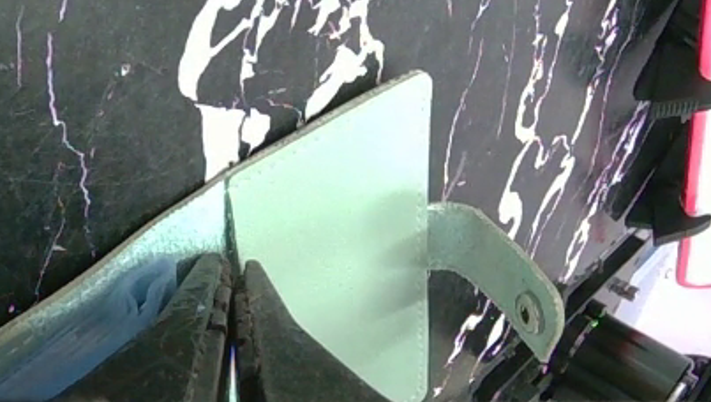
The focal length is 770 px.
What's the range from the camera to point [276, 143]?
It's roughly 148 millimetres from the lens.
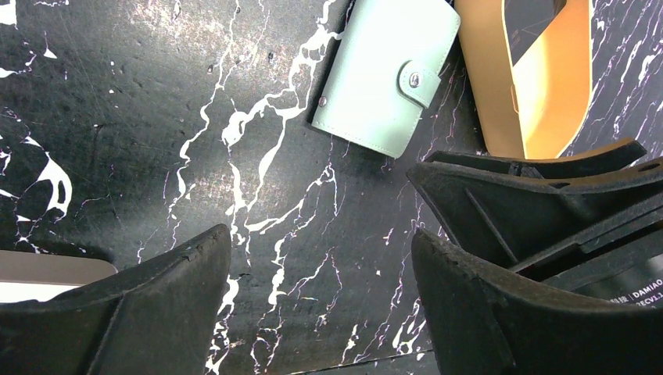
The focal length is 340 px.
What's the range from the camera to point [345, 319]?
It's roughly 294 millimetres from the lens.
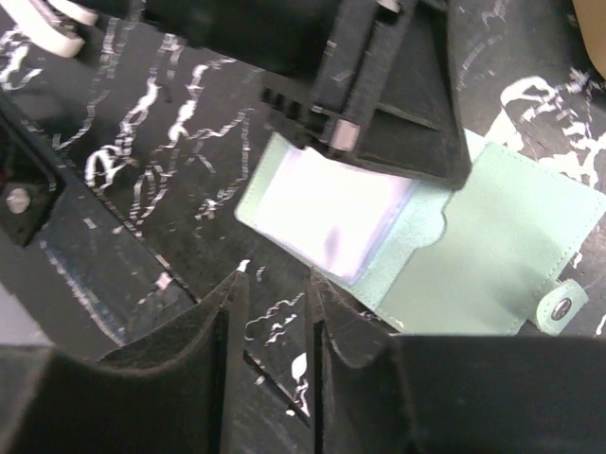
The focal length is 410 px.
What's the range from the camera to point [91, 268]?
It's roughly 303 millimetres from the lens.
